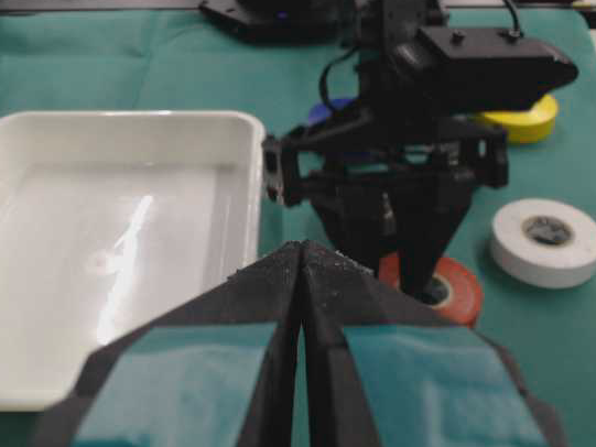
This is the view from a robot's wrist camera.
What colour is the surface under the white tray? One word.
Green
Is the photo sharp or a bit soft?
A bit soft
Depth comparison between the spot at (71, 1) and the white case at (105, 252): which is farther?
spot at (71, 1)
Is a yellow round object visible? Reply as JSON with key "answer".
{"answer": "yes"}
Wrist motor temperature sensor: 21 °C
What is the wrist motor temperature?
21 °C
